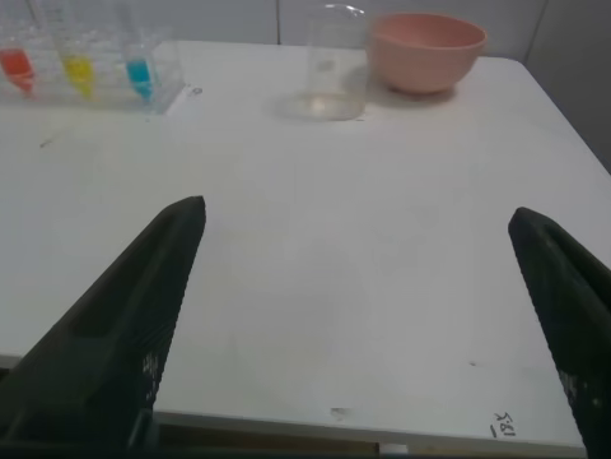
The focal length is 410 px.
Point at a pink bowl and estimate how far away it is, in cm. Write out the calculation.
Position in the image: (424, 49)
Edge pixels: (370, 44), (474, 62)
Size in pixels = sqrt((474 - 370)^2 + (62 - 44)^2) = 106 px
Real size ≈ 12.5 cm
Depth = focal length * real size / size in pixels = 410 * 12.5 / 106 = 48.3 cm
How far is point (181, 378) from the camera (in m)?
0.243
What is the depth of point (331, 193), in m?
0.379
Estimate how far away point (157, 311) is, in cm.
9.0
